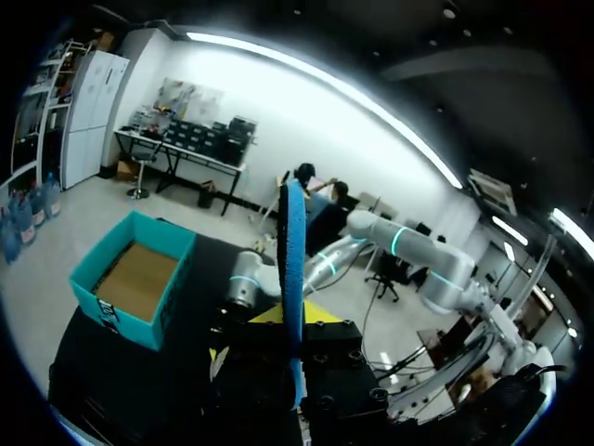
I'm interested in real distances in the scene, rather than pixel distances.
From the spot at (352, 182), how far is the spot at (162, 145)? Round it. Tell me briefly.
Roughly 10 ft.

The spot at (174, 218) farther than the spot at (153, 326) by? Round it. Tell me briefly.
The spot at (174, 218) is 6 ft farther back.

Tell which is farther away: the spot at (162, 145) or the spot at (352, 182). Tell me briefly.
the spot at (352, 182)

Please give distance of the spot at (286, 66) from the spot at (246, 64). Round it. Tell me briefly.
About 2 ft, straight-line.

Please report the distance between the lens and the spot at (246, 64). Round it. Tell me briefly.
About 7 ft.

